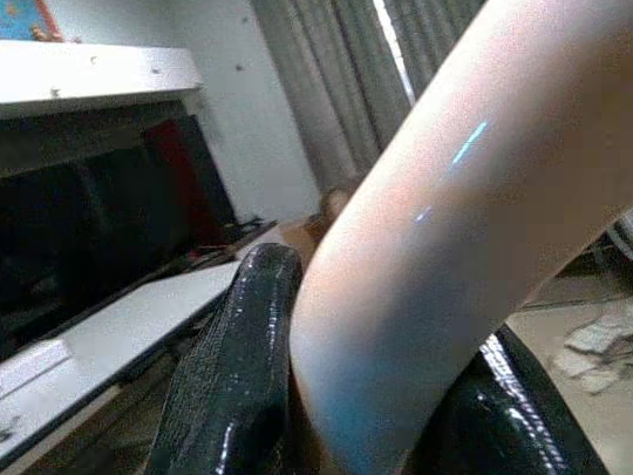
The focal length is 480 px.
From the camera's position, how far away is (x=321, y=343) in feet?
0.205

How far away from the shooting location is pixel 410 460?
6.5cm

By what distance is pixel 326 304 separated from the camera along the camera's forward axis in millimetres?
62

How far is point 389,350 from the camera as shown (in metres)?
0.061

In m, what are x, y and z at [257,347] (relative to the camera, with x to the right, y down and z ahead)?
(-0.007, 0.013, 0.058)

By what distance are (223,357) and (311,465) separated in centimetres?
2.0

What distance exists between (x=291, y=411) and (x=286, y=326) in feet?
0.035

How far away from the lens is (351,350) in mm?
61

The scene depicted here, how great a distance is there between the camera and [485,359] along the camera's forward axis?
0.065 m

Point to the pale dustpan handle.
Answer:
[477, 236]

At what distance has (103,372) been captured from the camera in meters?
1.040

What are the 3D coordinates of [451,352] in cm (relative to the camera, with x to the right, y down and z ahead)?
(1.7, 1.5, 6.2)

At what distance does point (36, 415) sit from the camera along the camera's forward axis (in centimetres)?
95.6
